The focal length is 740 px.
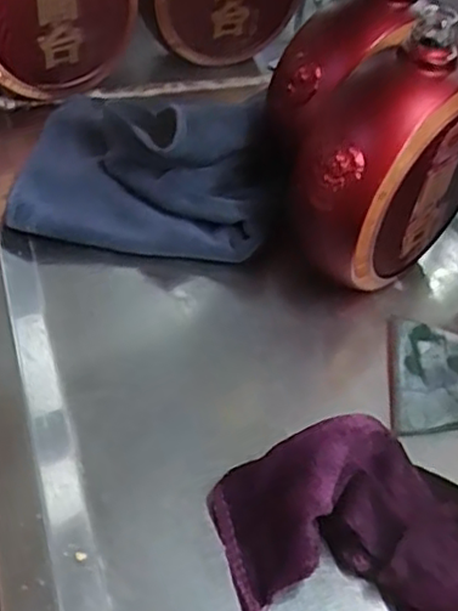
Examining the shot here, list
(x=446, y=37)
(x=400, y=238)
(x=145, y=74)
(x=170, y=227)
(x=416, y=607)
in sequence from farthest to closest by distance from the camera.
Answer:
1. (x=145, y=74)
2. (x=170, y=227)
3. (x=400, y=238)
4. (x=446, y=37)
5. (x=416, y=607)

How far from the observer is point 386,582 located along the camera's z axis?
12.65 inches

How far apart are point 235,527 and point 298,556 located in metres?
0.032

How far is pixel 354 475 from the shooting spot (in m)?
0.343

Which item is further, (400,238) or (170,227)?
(170,227)

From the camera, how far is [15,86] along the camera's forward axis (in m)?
0.561

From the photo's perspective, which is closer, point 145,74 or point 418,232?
point 418,232

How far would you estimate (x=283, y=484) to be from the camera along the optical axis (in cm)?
32.5

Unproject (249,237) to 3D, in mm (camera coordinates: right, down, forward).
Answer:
(13, -43, 465)

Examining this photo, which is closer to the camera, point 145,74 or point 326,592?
point 326,592

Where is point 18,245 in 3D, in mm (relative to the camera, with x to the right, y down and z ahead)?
(-132, -37, 463)

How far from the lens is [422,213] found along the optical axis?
42.9cm

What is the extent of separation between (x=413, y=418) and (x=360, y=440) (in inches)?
2.36

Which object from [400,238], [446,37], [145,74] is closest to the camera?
[446,37]

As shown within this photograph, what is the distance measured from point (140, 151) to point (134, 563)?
279 millimetres

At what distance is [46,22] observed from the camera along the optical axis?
1.758ft

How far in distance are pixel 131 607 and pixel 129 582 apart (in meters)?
0.011

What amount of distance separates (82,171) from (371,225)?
0.717ft

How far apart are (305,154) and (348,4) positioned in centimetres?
11.3

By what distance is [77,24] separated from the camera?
1.815 ft

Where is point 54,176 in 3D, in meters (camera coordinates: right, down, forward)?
(-0.120, -0.089, 0.507)

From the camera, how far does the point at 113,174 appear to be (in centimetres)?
50.5

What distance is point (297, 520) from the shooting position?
31.3 centimetres
